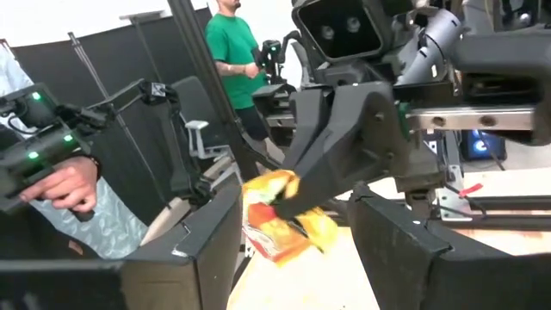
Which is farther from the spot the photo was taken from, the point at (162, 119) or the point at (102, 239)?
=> The point at (102, 239).
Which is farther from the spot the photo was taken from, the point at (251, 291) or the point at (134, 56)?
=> The point at (134, 56).
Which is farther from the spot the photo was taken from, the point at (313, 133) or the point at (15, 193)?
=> The point at (15, 193).
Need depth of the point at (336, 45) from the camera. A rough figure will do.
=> 172 millimeters.
